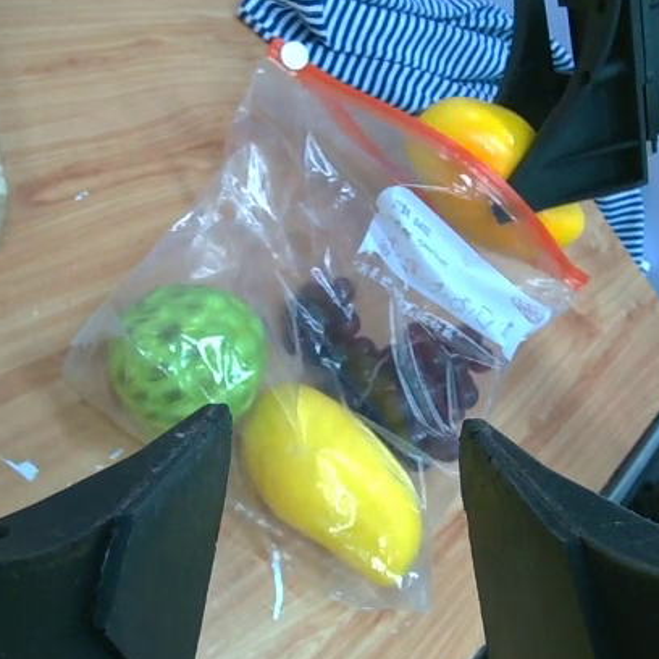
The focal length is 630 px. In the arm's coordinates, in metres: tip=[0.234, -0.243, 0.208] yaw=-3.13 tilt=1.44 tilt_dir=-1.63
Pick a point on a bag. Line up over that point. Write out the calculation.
Bag: at (315, 301)
Spot straight below the gripper: (132, 570)
Error right in the image ≈ 0.062 m
Error up in the image ≈ 0.147 m
Image right, in the arm's axes = (cos(yaw), sin(yaw)) = (cos(-3.13), sin(-3.13)) = (-1.000, -0.012)
Image up, in the arm's axes = (-sin(yaw), cos(yaw)) = (0.012, -1.000)
Move = error right × image right + error up × image up = 0.062 × (-1.000, -0.012) + 0.147 × (0.012, -1.000) = (-0.060, -0.148) m
Target = tip + move = (0.234, -0.243) + (-0.060, -0.148) = (0.174, -0.391) m
Length of the move = √((-0.060)² + (-0.148)²) = 0.160 m
Lined up before the move (within 0.02 m)? 0.160 ≥ 0.02, so no
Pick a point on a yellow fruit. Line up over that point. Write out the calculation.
Yellow fruit: at (323, 472)
Spot straight below the gripper: (132, 570)
Error right in the image ≈ 0.071 m
Error up in the image ≈ 0.046 m
Image right, in the arm's axes = (cos(yaw), sin(yaw)) = (cos(-3.13), sin(-3.13)) = (-1.000, -0.012)
Image up, in the arm's axes = (-sin(yaw), cos(yaw)) = (0.012, -1.000)
Move = error right × image right + error up × image up = 0.071 × (-1.000, -0.012) + 0.046 × (0.012, -1.000) = (-0.070, -0.047) m
Target = tip + move = (0.234, -0.243) + (-0.070, -0.047) = (0.164, -0.290) m
Length of the move = √((-0.070)² + (-0.047)²) = 0.084 m
Lined up before the move (within 0.02 m)? 0.084 ≥ 0.02, so no
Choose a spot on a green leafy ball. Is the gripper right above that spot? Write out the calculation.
Green leafy ball: at (191, 351)
Spot straight below the gripper: (132, 570)
Error right in the image ≈ -0.008 m (measured in the arm's xy plane; from this camera angle, the point appears right of the landing spot)
Error up in the image ≈ 0.080 m
Image right, in the arm's axes = (cos(yaw), sin(yaw)) = (cos(-3.13), sin(-3.13)) = (-1.000, -0.012)
Image up, in the arm's axes = (-sin(yaw), cos(yaw)) = (0.012, -1.000)
Move = error right × image right + error up × image up = -0.008 × (-1.000, -0.012) + 0.080 × (0.012, -1.000) = (0.009, -0.080) m
Target = tip + move = (0.234, -0.243) + (0.009, -0.080) = (0.243, -0.323) m
Length of the move = √(0.009² + (-0.080)²) = 0.081 m
Lined up (within 0.02 m)? 0.081 ≥ 0.02, so no
